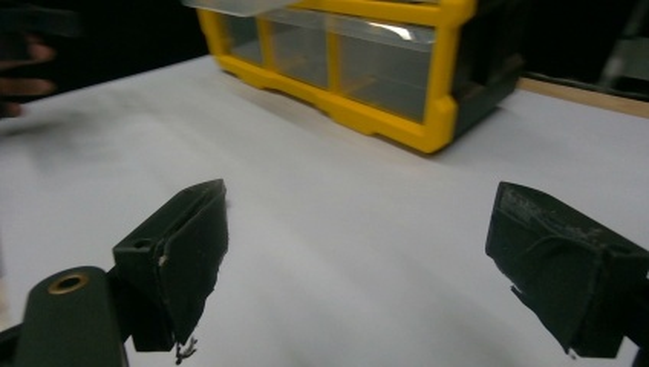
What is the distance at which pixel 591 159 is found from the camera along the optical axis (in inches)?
10.91

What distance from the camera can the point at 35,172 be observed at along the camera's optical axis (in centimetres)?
31.9

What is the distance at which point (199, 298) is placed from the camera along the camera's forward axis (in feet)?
0.256

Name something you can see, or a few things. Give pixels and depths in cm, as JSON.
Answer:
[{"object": "organizer", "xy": [360, 69], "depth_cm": 31.8}]

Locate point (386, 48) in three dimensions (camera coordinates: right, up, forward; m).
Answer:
(0.054, 0.116, 0.284)

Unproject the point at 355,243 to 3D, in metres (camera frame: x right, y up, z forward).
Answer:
(0.021, -0.041, 0.222)

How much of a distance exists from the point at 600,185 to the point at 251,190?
0.271m

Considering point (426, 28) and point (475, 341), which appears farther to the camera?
point (426, 28)

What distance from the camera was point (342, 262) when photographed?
0.211m

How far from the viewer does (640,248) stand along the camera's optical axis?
63 mm

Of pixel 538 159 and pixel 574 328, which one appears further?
pixel 538 159

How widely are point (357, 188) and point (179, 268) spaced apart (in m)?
0.208

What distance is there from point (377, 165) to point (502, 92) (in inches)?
5.97

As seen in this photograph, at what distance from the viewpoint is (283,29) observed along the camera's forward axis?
1.226ft

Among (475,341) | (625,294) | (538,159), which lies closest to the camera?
(625,294)

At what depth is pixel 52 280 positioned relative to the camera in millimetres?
61

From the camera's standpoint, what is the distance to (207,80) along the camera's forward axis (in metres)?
0.494

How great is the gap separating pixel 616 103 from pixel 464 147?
7.59 inches
